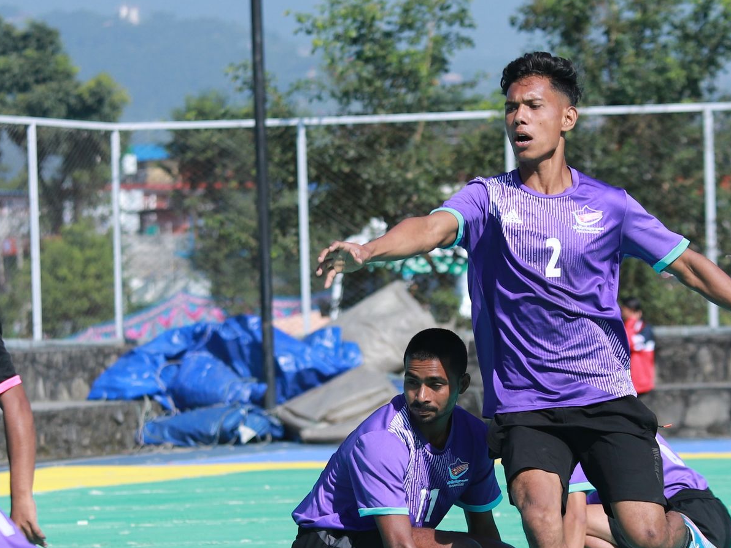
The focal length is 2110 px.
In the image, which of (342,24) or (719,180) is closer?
(719,180)

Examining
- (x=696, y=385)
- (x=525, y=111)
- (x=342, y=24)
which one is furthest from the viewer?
(x=342, y=24)

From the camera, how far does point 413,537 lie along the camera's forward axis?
711 cm

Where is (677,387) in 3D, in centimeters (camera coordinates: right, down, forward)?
(344, 125, 2327)

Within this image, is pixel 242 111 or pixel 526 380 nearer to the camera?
pixel 526 380

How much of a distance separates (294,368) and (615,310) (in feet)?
53.9

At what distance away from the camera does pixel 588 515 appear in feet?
29.0

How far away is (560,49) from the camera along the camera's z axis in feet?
117

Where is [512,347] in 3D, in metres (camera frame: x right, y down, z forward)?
(0.50, 0.25, 7.14)

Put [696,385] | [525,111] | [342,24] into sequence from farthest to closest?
[342,24] > [696,385] > [525,111]

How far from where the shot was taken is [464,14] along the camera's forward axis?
3520cm

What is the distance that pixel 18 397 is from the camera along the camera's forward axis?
272 inches

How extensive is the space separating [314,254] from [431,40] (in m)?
11.4

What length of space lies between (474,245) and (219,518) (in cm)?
796

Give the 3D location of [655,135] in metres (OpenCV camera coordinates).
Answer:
(3.38, -1.61, 24.77)

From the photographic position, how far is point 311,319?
24.2 m

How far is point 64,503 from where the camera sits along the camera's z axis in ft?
53.6

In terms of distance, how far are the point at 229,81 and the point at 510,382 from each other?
105ft

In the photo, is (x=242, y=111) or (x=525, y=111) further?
(x=242, y=111)

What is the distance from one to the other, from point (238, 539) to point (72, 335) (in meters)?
11.4

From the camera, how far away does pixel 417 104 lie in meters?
32.5

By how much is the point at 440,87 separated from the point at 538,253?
27.0 metres

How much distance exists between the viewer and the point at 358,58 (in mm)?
34104
